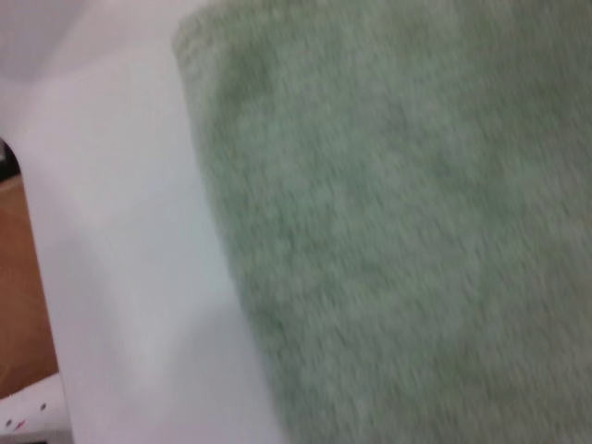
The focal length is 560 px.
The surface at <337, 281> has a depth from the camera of 219 millimetres.
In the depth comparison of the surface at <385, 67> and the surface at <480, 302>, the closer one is the surface at <480, 302>.
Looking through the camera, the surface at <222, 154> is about 245 millimetres away.
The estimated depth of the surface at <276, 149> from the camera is 240 millimetres.
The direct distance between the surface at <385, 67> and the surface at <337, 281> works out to 96 millimetres.
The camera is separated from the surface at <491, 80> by 231 millimetres.
